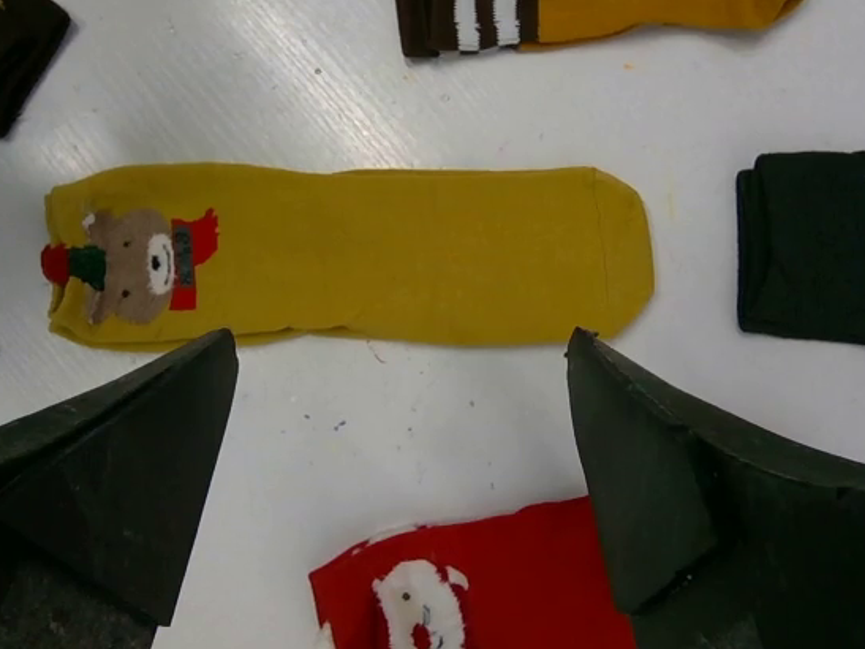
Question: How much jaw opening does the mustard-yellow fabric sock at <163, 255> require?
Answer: Roughly 75 mm

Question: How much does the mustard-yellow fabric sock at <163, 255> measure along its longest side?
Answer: Roughly 275 mm

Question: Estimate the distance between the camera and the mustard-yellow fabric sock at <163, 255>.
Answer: Roughly 288 mm

